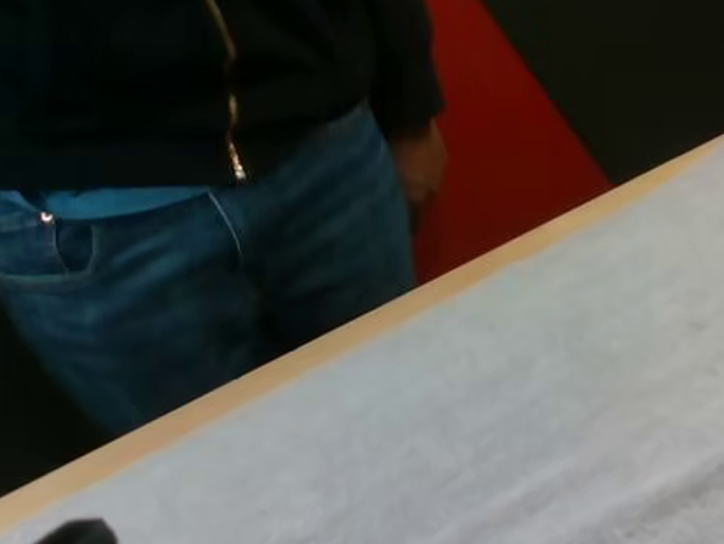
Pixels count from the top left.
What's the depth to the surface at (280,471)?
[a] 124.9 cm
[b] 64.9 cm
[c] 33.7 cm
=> b
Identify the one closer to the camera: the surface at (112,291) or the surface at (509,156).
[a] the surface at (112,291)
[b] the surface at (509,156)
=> a
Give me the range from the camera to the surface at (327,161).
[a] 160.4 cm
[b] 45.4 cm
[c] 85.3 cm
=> c
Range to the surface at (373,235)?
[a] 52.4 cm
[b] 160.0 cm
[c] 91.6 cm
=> c
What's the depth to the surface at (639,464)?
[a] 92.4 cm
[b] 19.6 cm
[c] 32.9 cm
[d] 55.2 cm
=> d
